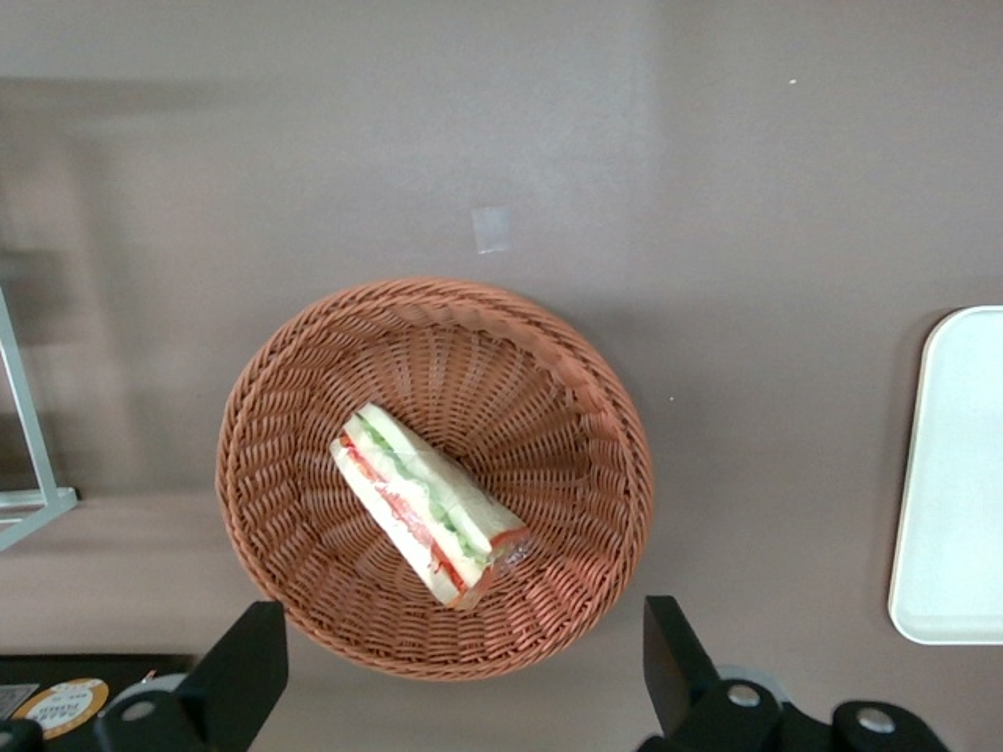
Query: Tell me the distance from the camera to the basket near (282, 394).
Options: 79.9 cm | 41.9 cm
Result: 41.9 cm
Query: The basket near (282, 394) is how far from the sandwich near (425, 503)?
Options: 13.4 cm | 20.1 cm
Result: 13.4 cm
Query: Does the basket near (282, 394) fit in 50 cm of space side to side?
Options: No | Yes
Result: Yes
Query: What's the depth of the sandwich near (425, 503) in this frame?
Options: 20.2 cm | 36.9 cm | 67.6 cm
Result: 36.9 cm
